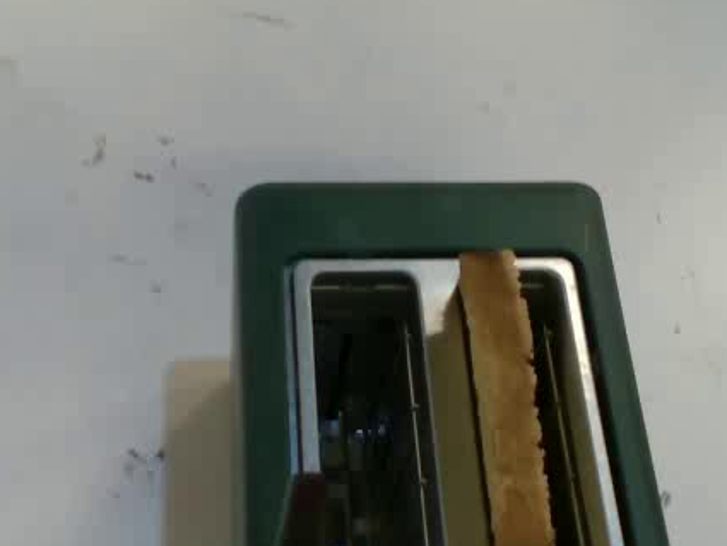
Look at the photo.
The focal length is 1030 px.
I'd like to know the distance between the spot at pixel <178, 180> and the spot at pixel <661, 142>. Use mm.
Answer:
Roughly 259 millimeters.
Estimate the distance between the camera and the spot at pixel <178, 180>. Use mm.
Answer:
Roughly 520 millimeters.
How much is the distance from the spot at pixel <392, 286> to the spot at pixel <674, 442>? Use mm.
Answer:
Roughly 212 millimeters.
